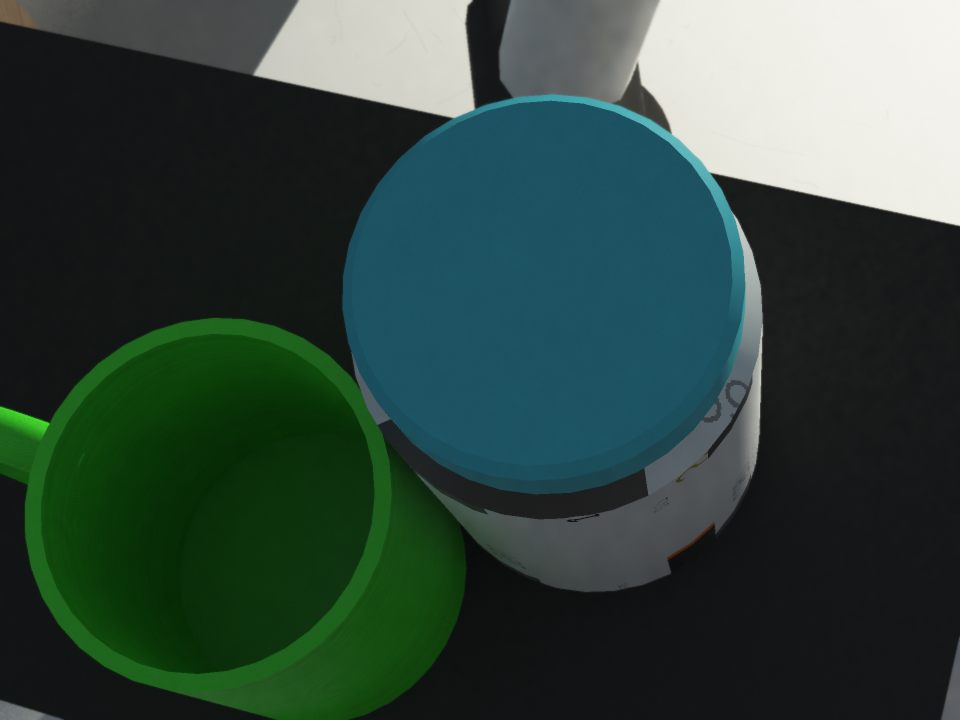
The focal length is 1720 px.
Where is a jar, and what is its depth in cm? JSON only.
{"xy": [562, 337], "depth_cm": 27.1}
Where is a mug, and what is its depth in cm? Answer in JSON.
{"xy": [236, 525], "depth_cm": 38.3}
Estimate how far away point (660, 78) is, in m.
1.063
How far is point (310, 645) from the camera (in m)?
0.293
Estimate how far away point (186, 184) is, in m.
0.412
